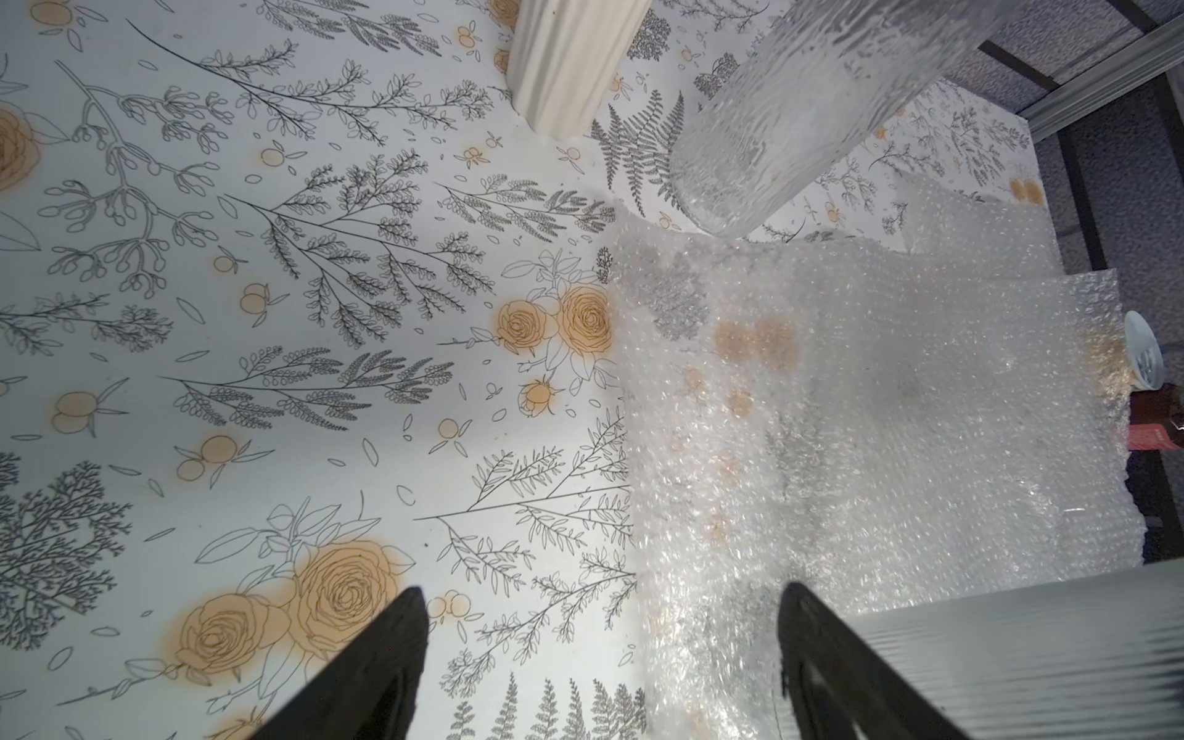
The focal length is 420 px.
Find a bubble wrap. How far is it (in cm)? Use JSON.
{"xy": [877, 407], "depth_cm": 32.8}
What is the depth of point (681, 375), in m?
0.266
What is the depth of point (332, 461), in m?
0.186
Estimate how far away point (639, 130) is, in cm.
29.2
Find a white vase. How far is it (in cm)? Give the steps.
Pixel: (573, 37)
Endpoints: (516, 27), (612, 75)
Size in pixels = √((612 - 516)² + (75 - 27)²) = 107 px
Real size ≈ 5.5 cm
Depth = focal length × real size / size in pixels = 420 × 5.5 / 107 = 21.6 cm
